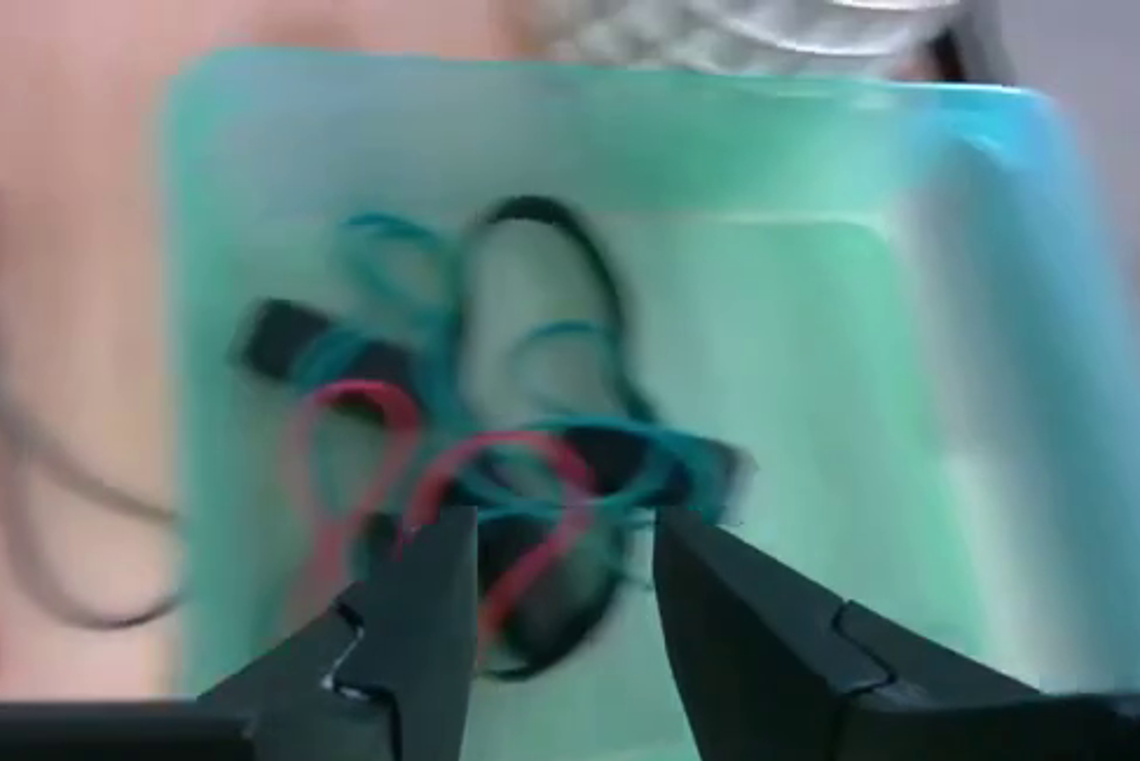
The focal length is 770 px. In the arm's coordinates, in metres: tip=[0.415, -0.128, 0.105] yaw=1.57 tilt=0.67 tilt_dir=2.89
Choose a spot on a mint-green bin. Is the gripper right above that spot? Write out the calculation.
Mint-green bin: at (984, 469)
Where the gripper would land: (469, 593)
Offset right in the picture ≈ 0.184 m
Offset up in the picture ≈ 0.045 m
Picture right, in the arm's axes = (cos(yaw), sin(yaw)) = (cos(1.57), sin(1.57)) = (0.001, 1.000)
Picture up, in the arm's axes = (-sin(yaw), cos(yaw)) = (-1.000, 0.001)
Move = offset right * picture right + offset up * picture up = 0.184 * (0.001, 1.000) + 0.045 * (-1.000, 0.001) = (-0.045, 0.184) m
Goal = tip + move = (0.415, -0.128) + (-0.045, 0.184) = (0.370, 0.056) m
Distance to move = sqrt((-0.045)^2 + 0.184^2) = 0.189 m
Lined up (within 0.02 m)? 0.189 >= 0.02, so no
